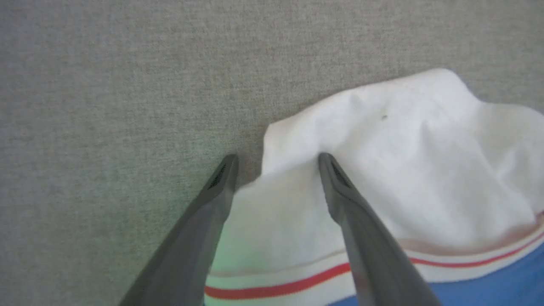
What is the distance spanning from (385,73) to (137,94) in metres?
0.140

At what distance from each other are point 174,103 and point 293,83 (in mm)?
66

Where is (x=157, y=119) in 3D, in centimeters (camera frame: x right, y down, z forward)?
(-6.0, -1.4, 10.9)

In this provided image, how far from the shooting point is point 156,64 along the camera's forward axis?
4.23 inches

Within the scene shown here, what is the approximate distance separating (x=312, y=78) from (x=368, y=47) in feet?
0.128

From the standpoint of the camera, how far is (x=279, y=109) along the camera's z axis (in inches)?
4.58

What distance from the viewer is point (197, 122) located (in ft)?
0.365

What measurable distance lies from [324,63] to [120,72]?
10.9 cm

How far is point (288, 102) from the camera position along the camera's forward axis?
116 mm

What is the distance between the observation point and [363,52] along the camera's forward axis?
0.120m

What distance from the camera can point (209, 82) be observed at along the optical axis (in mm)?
111

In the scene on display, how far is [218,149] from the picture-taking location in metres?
0.113

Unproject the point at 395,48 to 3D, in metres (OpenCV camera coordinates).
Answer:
(0.074, -0.058, 0.122)

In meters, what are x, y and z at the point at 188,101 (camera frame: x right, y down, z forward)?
(-0.044, -0.023, 0.110)

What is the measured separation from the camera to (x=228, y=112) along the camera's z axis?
113 mm

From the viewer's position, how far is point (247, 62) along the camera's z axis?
0.367 feet

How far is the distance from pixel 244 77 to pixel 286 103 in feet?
0.088

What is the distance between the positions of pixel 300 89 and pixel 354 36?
45 mm
